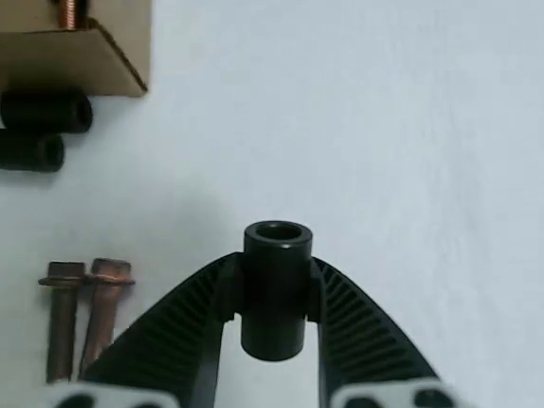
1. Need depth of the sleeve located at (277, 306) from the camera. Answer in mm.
126
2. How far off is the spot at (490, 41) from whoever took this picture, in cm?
20.4
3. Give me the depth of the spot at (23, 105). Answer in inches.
7.5
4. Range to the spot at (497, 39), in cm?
20.4
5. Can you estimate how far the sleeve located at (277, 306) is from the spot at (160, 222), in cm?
8.7
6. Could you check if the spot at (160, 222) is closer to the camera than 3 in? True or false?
False.
